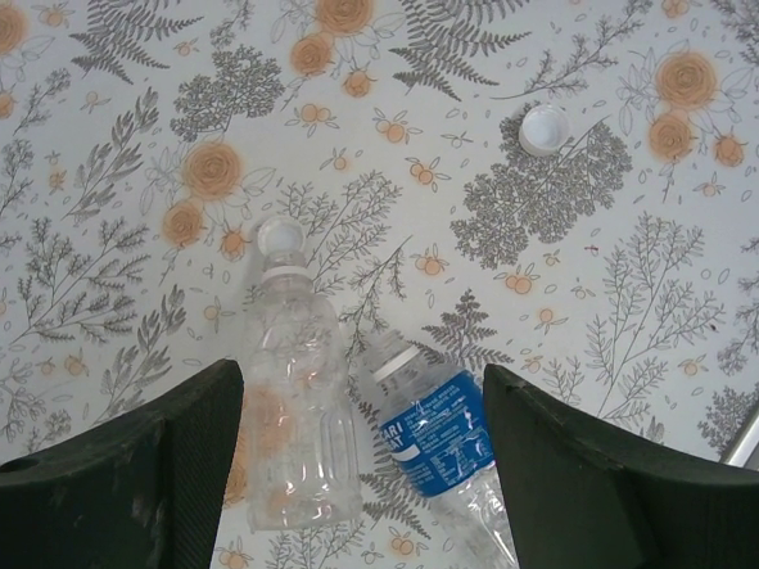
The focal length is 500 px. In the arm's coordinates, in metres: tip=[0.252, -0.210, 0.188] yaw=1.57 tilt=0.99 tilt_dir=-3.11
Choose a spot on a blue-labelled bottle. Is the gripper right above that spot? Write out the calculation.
Blue-labelled bottle: pixel (436, 437)
Going straight down, the gripper lands at: (376, 370)
Error right in the image ≈ 0.031 m
Error up in the image ≈ -0.035 m
Image right, in the arm's axes = (cos(yaw), sin(yaw)) = (cos(1.57), sin(1.57)) = (0.001, 1.000)
Image up, in the arm's axes = (-sin(yaw), cos(yaw)) = (-1.000, 0.001)
Move = error right × image right + error up × image up = 0.031 × (0.001, 1.000) + (-0.035) × (-1.000, 0.001) = (0.035, 0.031) m
Goal = tip + move = (0.252, -0.210) + (0.035, 0.031) = (0.287, -0.179) m
Distance to move = √(0.035² + 0.031²) = 0.047 m
Lined up (within 0.02 m)? 0.047 ≥ 0.02, so no
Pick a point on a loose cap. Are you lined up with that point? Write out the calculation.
Loose cap: pixel (543, 129)
Going straight down, the gripper lands at: (376, 370)
Error right in the image ≈ 0.111 m
Error up in the image ≈ 0.158 m
Image right, in the arm's axes = (cos(yaw), sin(yaw)) = (cos(1.57), sin(1.57)) = (0.001, 1.000)
Image up, in the arm's axes = (-sin(yaw), cos(yaw)) = (-1.000, 0.001)
Move = error right × image right + error up × image up = 0.111 × (0.001, 1.000) + 0.158 × (-1.000, 0.001) = (-0.158, 0.111) m
Goal = tip + move = (0.252, -0.210) + (-0.158, 0.111) = (0.094, -0.099) m
Distance to move = √((-0.158)² + 0.111²) = 0.193 m
Lined up (within 0.02 m)? 0.193 ≥ 0.02, so no
